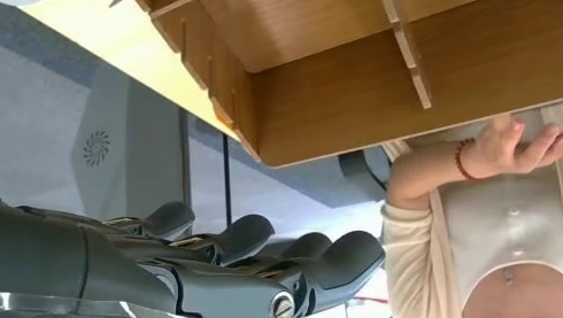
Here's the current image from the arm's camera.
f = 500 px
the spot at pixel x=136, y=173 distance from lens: 46 inches.
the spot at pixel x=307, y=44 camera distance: 11 inches.
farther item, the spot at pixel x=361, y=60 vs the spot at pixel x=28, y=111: The spot at pixel x=28, y=111.
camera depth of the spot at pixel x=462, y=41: 10 inches.
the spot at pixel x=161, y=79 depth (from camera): 18 inches.
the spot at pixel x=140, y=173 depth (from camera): 47 inches.
